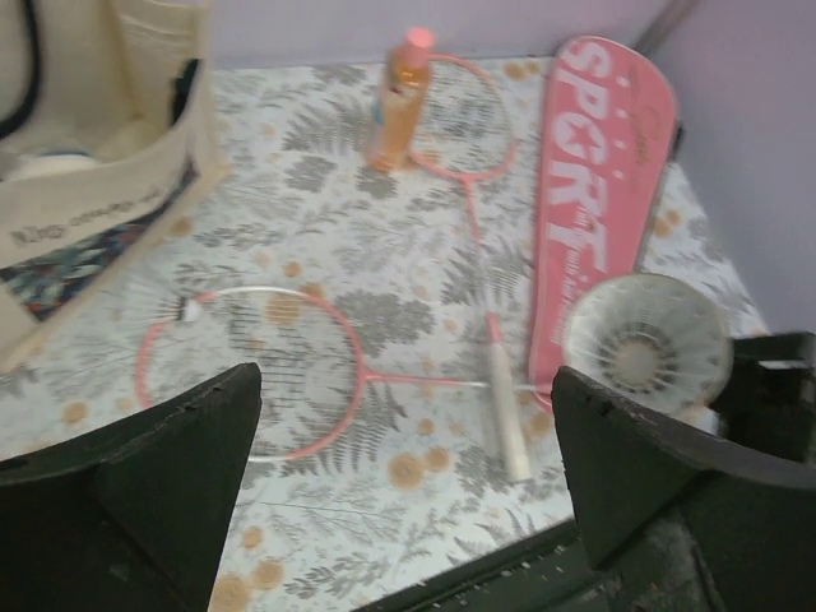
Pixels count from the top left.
Query: Depth of the white shuttlecock @ [644, 334] from the viewer? Reply in plain English.
Result: Close to 8.8 inches.
Query: Does the orange bottle measure less than 4 inches from side to side? (Y/N)
Result: Y
Query: What distance is the orange bottle from the camera at? Reply in plain English.
Result: The orange bottle sits about 21.6 inches away.
